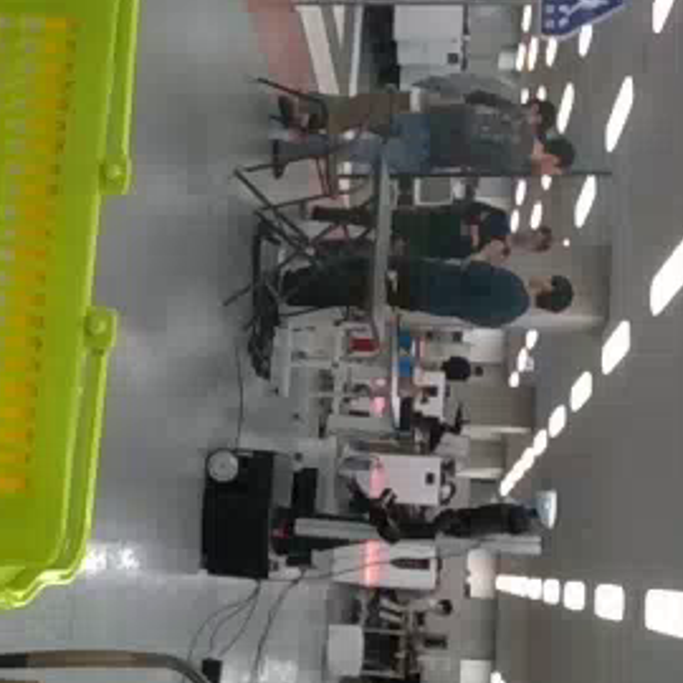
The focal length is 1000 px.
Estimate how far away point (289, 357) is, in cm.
645.8
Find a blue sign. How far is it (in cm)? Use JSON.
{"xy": [575, 3], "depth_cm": 595.0}
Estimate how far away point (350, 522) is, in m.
4.691
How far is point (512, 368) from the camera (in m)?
9.604
